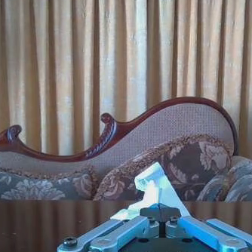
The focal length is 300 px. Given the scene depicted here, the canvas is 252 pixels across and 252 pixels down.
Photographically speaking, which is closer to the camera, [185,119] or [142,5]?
[185,119]

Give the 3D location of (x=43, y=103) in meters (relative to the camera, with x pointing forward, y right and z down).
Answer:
(2.353, -0.634, -0.177)

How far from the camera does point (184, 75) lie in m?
2.356

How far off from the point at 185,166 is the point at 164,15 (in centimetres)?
132.3

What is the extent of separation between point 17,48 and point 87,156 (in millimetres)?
1108

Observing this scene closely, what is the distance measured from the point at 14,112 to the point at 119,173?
124.6 cm

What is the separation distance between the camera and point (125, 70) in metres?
2.335

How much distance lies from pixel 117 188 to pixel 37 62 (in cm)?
134.1

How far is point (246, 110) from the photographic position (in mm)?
2338

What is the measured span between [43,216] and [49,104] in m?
1.918

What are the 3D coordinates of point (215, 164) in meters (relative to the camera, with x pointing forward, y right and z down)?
(1.499, 0.465, 0.202)

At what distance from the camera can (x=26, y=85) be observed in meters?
2.345

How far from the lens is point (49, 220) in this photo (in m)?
0.520

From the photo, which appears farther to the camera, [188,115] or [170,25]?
[170,25]

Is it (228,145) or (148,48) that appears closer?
(228,145)

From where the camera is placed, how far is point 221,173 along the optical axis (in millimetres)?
1479

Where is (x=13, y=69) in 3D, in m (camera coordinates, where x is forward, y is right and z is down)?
(2.354, -0.866, -0.437)

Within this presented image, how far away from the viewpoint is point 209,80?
2.343m

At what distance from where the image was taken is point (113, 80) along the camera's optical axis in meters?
2.302

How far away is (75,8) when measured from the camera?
2.319 metres

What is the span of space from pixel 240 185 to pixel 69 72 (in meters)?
1.635
